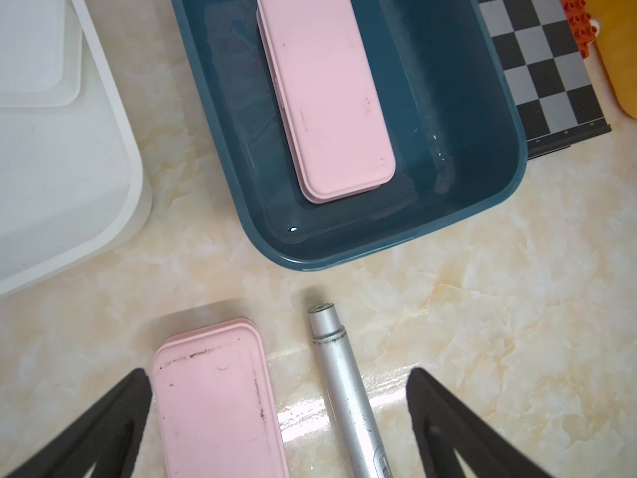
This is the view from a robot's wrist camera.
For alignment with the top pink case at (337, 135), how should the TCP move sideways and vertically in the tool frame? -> Go 51 millimetres to the right and 54 millimetres up.
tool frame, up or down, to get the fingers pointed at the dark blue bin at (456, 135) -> In the end effector's frame, the vertical direction toward the dark blue bin at (456, 135) is up.
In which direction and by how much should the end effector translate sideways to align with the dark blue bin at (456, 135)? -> Something like 178 millimetres to the right.
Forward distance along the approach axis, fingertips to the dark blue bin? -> About 218 millimetres.
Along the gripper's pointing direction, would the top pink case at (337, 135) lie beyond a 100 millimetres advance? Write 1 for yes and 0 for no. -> 1
